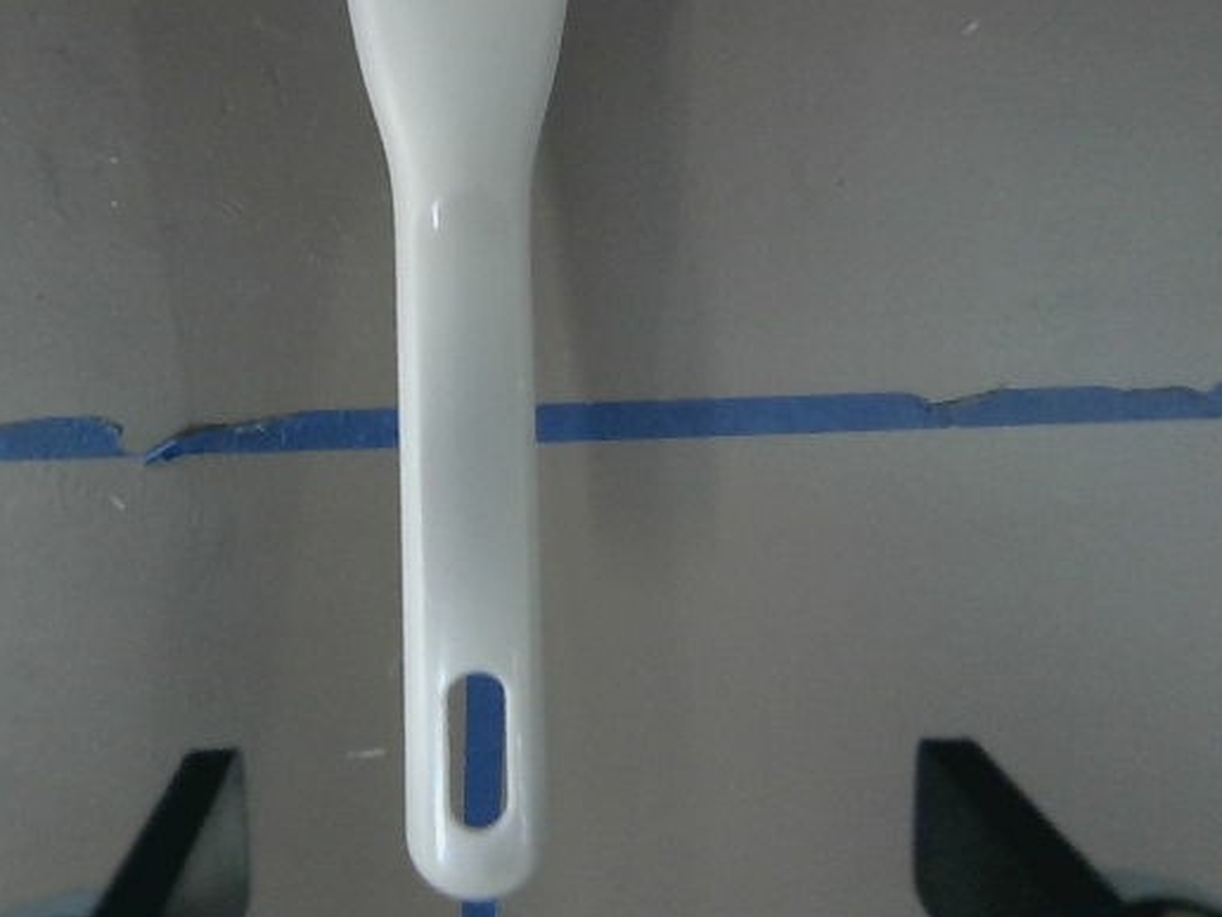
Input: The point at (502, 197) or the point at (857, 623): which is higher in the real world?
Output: point at (502, 197)
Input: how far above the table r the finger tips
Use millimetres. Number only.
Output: 105
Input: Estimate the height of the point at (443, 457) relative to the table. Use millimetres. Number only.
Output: 65
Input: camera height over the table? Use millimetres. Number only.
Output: 237
